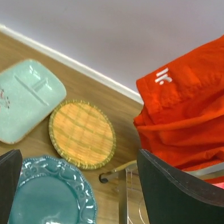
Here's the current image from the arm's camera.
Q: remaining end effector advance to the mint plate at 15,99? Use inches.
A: Approximately 11.0 in.
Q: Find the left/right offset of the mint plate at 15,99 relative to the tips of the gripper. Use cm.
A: Just about 15.2 cm left.
